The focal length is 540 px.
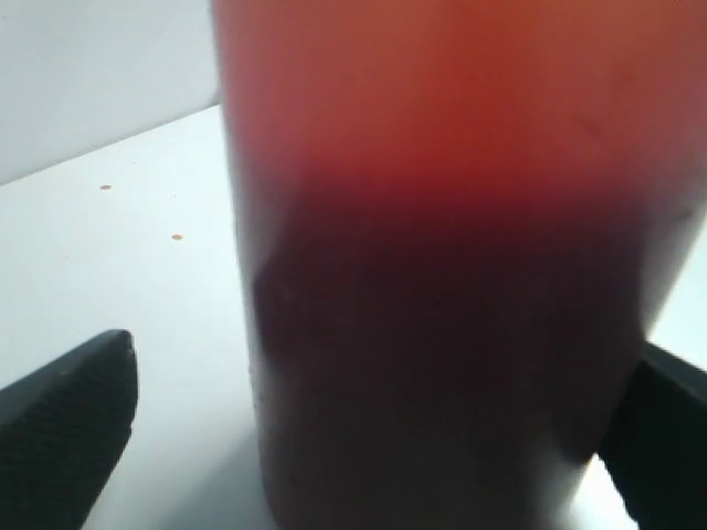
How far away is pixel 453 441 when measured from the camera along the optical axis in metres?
0.07

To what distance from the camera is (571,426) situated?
82mm

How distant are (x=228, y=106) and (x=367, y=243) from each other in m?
0.03

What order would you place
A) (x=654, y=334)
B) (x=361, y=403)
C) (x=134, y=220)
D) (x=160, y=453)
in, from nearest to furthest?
(x=361, y=403)
(x=160, y=453)
(x=654, y=334)
(x=134, y=220)

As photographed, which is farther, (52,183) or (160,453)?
(52,183)

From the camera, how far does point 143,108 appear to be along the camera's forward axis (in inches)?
10.35

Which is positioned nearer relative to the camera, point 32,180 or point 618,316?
point 618,316

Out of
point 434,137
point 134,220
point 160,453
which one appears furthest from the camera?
point 134,220

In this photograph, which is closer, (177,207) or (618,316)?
(618,316)

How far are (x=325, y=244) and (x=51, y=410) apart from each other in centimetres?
4.9

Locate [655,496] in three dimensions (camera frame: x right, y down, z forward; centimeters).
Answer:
(4.7, 3.9, 8.5)

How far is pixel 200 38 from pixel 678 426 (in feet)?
0.87

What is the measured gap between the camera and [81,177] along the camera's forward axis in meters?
0.23

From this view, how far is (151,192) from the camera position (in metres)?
0.23

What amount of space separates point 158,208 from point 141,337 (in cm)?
7.2

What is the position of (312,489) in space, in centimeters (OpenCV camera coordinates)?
(-0.7, 4.3, 9.4)

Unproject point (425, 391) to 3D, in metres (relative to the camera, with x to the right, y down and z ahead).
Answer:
(0.010, 0.019, 0.070)

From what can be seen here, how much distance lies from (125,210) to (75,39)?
7.4 centimetres

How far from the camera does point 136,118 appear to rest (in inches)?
10.33

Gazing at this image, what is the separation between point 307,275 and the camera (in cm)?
6.8

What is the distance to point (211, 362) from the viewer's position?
0.501ft

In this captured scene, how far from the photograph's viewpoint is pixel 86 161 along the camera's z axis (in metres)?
0.24

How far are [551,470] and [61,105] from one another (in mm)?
228
